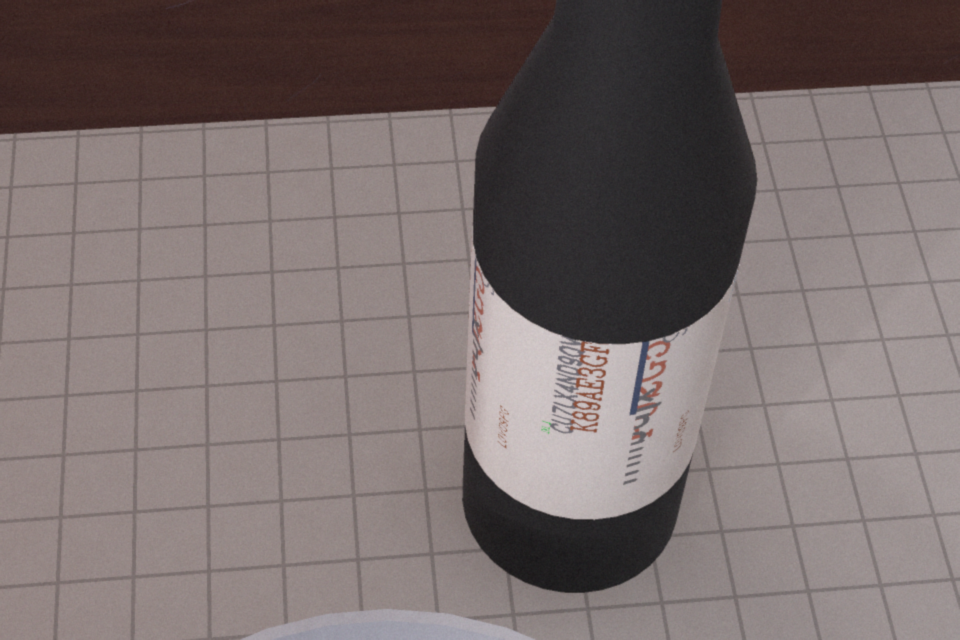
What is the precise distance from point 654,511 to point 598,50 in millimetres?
155

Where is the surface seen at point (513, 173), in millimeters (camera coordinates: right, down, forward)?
(7, -30, 349)

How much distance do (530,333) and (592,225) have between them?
0.039 m

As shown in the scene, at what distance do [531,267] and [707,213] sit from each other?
0.038 metres

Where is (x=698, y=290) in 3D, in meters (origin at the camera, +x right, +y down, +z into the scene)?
(0.046, -0.006, 0.360)

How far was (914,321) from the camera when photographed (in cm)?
51.6

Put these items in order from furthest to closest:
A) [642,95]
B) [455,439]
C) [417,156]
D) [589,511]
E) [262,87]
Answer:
[262,87] > [417,156] > [455,439] > [589,511] > [642,95]

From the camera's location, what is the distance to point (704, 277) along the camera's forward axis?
14.09 inches

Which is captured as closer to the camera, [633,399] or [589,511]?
[633,399]

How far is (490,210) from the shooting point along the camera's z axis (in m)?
0.357

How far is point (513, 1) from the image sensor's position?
859 mm

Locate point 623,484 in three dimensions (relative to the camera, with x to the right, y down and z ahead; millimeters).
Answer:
(35, 40, 416)

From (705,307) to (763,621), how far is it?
0.123 metres

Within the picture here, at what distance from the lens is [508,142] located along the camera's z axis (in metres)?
0.349

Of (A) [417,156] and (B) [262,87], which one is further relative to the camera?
(B) [262,87]

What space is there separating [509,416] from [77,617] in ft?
0.440

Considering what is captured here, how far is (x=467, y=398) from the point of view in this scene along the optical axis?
43.0 cm

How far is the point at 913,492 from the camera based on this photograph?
48.1cm

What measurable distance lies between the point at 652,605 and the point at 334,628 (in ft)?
0.320

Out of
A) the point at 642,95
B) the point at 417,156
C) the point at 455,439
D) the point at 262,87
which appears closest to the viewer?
the point at 642,95

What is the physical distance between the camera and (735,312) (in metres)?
0.517

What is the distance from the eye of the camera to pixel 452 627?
40.3cm
